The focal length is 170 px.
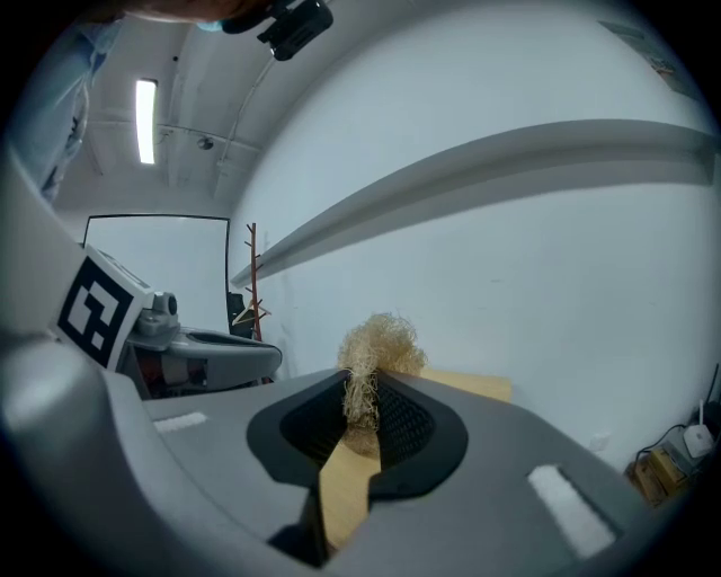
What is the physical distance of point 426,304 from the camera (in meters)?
0.613

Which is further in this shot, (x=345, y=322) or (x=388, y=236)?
(x=345, y=322)

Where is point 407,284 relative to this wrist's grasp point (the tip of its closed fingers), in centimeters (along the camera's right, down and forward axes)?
(18.2, -5.6, 55.5)

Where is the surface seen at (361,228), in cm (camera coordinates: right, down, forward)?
(-1.0, -27.8, 80.4)

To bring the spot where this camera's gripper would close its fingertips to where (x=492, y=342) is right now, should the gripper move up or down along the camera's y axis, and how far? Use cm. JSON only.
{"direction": "down", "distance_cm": 13.1}

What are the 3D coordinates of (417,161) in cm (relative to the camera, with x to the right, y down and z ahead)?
(17.4, -39.7, 46.3)

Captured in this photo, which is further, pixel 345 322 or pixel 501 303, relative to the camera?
pixel 345 322

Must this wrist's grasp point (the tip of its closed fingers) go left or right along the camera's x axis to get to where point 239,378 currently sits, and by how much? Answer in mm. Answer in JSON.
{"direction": "left", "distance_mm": 96}

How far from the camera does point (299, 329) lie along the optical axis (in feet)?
3.991

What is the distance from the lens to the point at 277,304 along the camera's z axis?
1.453 metres

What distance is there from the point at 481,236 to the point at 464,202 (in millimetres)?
134

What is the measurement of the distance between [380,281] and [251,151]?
8.081 ft

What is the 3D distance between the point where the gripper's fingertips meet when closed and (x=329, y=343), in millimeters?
949

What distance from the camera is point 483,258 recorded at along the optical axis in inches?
18.87

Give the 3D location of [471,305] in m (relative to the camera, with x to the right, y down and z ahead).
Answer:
(0.360, 0.069, 0.508)

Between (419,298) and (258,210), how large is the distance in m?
1.658

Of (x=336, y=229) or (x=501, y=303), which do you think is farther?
(x=336, y=229)

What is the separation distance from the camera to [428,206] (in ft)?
1.934

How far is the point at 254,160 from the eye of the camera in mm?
1770

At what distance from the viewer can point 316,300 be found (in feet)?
3.468

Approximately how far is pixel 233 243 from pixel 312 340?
2.263 meters

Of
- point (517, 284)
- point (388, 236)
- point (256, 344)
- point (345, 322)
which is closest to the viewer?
point (256, 344)

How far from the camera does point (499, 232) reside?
17.37 inches

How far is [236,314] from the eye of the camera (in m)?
1.120

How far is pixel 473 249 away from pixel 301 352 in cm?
127.2

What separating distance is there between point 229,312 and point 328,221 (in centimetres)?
92.3

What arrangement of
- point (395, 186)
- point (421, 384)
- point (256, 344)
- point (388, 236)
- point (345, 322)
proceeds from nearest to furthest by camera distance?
point (421, 384) < point (256, 344) < point (395, 186) < point (388, 236) < point (345, 322)
